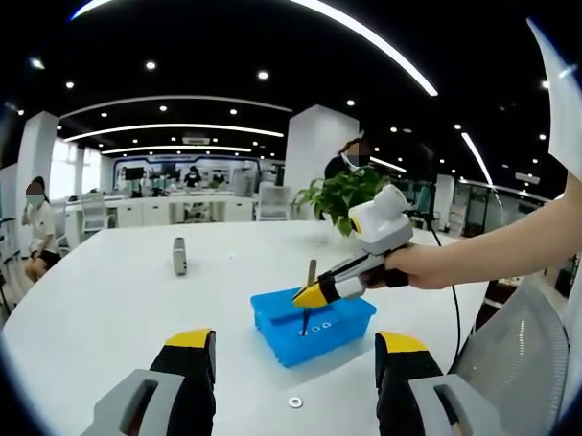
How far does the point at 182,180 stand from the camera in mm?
4815

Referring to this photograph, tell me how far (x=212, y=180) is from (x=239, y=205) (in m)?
2.783

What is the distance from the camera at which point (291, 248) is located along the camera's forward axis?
72.9cm

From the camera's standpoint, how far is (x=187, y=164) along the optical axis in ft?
15.716

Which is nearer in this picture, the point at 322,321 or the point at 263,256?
the point at 322,321

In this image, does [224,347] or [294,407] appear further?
[224,347]

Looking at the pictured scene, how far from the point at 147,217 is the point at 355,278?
8.810 feet

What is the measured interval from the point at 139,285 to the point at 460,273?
580mm

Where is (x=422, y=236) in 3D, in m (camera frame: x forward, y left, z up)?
(1.196, -0.915, -0.110)

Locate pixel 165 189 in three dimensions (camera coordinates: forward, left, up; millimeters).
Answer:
(4657, 3370, 838)

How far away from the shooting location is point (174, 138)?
4.594 m

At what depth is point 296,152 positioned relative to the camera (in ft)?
11.838

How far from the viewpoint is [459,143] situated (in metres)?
2.978

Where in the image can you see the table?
(125,303)

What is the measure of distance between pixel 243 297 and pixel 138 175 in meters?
5.646

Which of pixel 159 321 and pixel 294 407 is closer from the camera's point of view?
pixel 294 407

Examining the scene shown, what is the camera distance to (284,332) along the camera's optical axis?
0.919ft

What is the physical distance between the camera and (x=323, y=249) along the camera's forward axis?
2.449 feet
